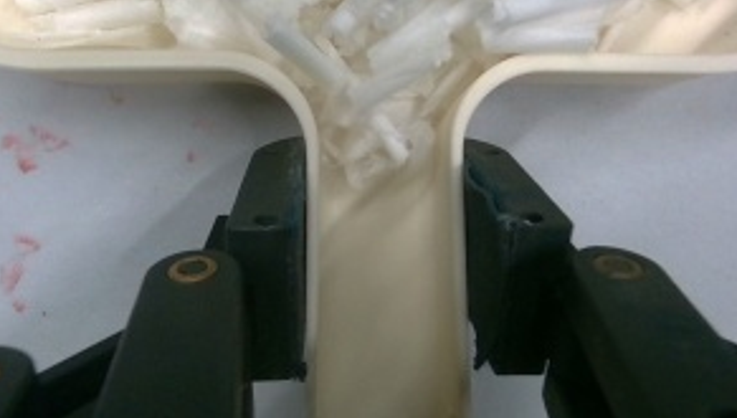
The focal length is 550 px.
The distance between the lens and pixel (426, 353) is 0.096 metres.
Pixel (203, 196) appears at a camera distance of 0.108 metres.
Checking pixel (262, 388) against pixel (307, 191), the farther from the camera turns out to be pixel (262, 388).
The camera sees pixel (583, 41) at a depth of 0.097 metres.
From pixel (583, 41) to pixel (426, 353) it is 0.060 metres.
